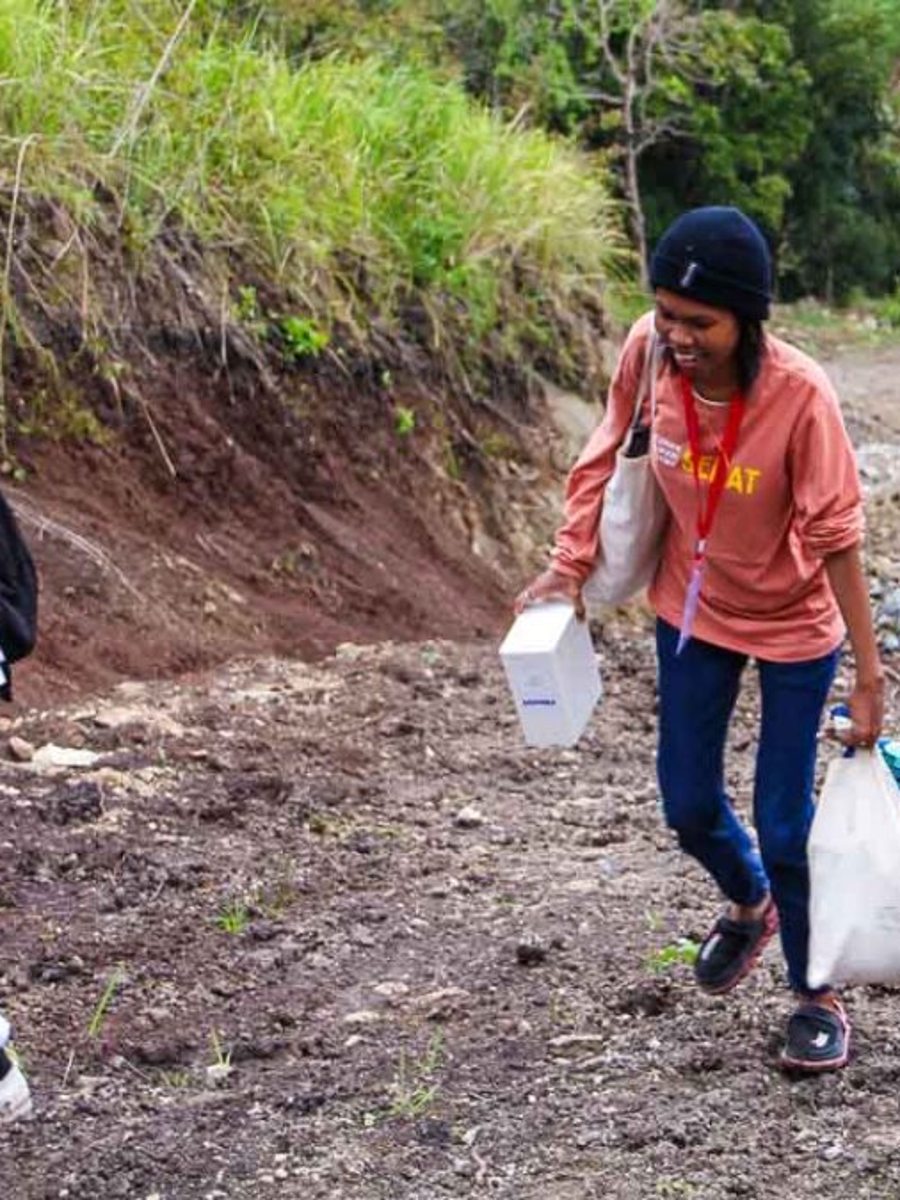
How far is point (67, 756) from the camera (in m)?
7.059
